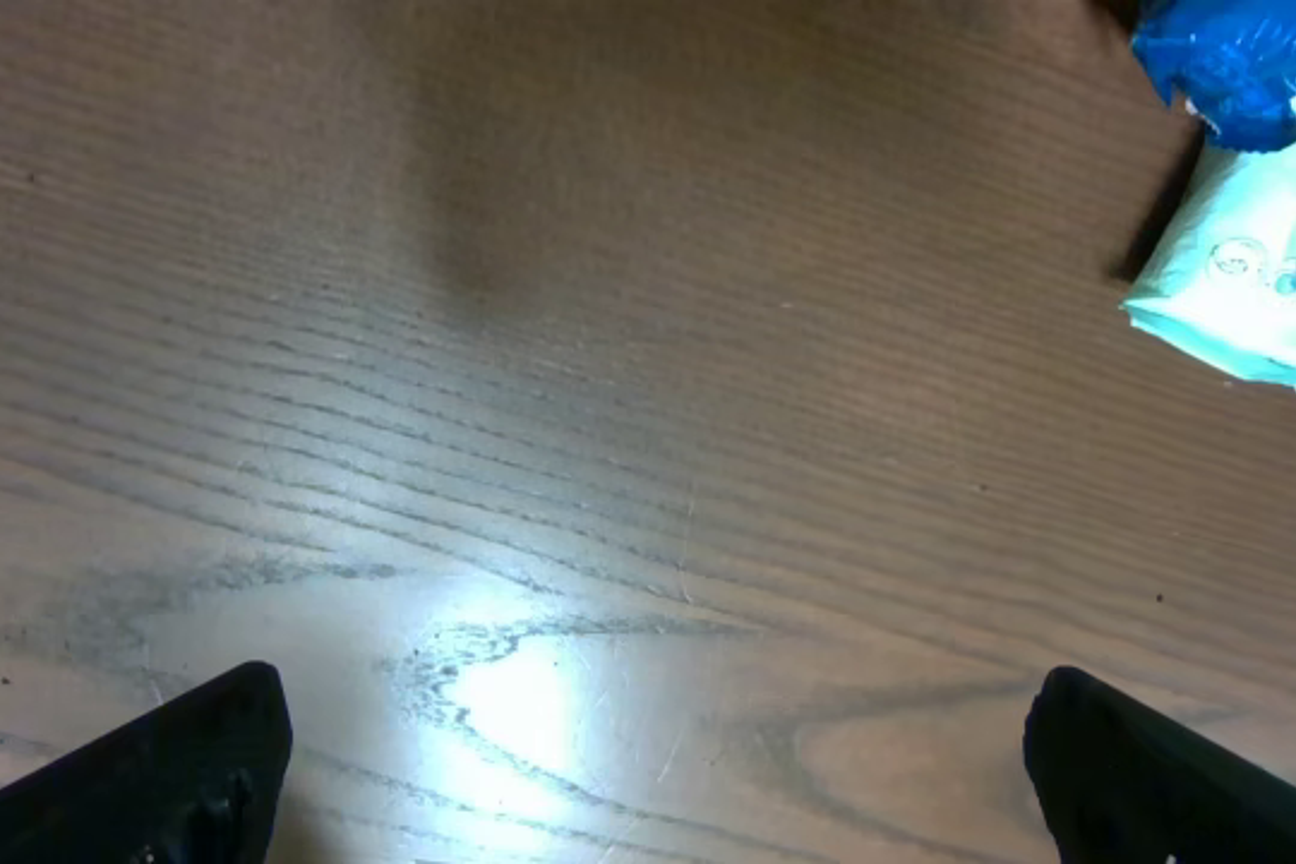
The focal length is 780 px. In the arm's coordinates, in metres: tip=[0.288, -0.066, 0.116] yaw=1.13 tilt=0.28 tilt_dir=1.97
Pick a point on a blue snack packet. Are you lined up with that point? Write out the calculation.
Blue snack packet: pixel (1232, 51)
Where the gripper would land: (563, 442)
Error right in the picture ≈ 0.150 m
Error up in the picture ≈ 0.099 m
Picture right, in the arm's axes = (cos(yaw), sin(yaw)) = (cos(1.13), sin(1.13)) = (0.427, 0.904)
Picture up, in the arm's axes = (-sin(yaw), cos(yaw)) = (-0.904, 0.427)
Move = error right × picture right + error up × picture up = 0.150 × (0.427, 0.904) + 0.099 × (-0.904, 0.427) = (-0.025, 0.178) m
Target = tip + move = (0.288, -0.066) + (-0.025, 0.178) = (0.263, 0.112) m
Length of the move = √((-0.025)² + 0.178²) = 0.180 m
Lined up (within 0.02 m)? 0.180 ≥ 0.02, so no
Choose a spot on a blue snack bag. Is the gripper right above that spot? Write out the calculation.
Blue snack bag: pixel (1263, 291)
Where the gripper would land: (563, 442)
Error right in the picture ≈ 0.187 m
Error up in the picture ≈ 0.044 m
Picture right, in the arm's axes = (cos(yaw), sin(yaw)) = (cos(1.13), sin(1.13)) = (0.427, 0.904)
Picture up, in the arm's axes = (-sin(yaw), cos(yaw)) = (-0.904, 0.427)
Move = error right × picture right + error up × picture up = 0.187 × (0.427, 0.904) + 0.044 × (-0.904, 0.427) = (0.040, 0.188) m
Target = tip + move = (0.288, -0.066) + (0.040, 0.188) = (0.328, 0.122) m
Length of the move = √(0.040² + 0.188²) = 0.192 m
Lined up (within 0.02 m)? 0.192 ≥ 0.02, so no
